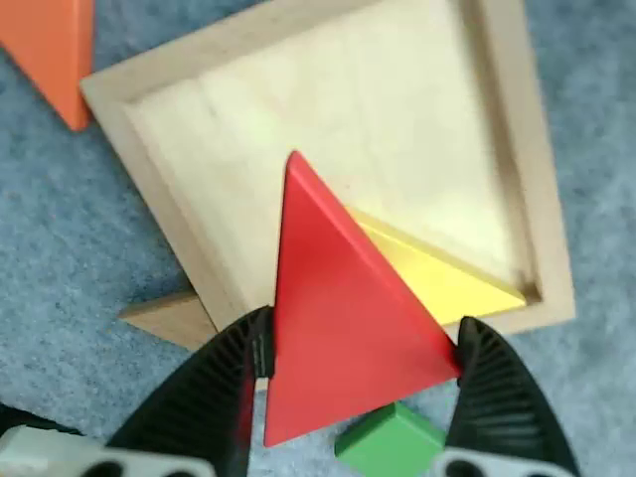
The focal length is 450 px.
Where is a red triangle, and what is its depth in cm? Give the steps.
Pixel: (361, 345)
Endpoints: (275, 299), (426, 311)
Size in the image = √((426 − 275)² + (311 − 299)²) = 151 px
True size ≈ 3.6 cm
Distance = focal length × true size ÷ size in the image = 450 × 3.6 ÷ 151 = 10.7 cm
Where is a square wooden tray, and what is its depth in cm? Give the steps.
Pixel: (407, 98)
Endpoints: (125, 165), (553, 165)
Size in the image = 553 − 125 = 428 px
True size ≈ 12.8 cm
Distance = focal length × true size ÷ size in the image = 450 × 12.8 ÷ 428 = 13.5 cm
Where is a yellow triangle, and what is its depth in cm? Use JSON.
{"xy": [453, 290], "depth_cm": 15.1}
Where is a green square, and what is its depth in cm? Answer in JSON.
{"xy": [394, 442], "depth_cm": 18.2}
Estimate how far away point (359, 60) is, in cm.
12.7
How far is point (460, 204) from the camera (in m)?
0.14
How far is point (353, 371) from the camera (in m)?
0.12
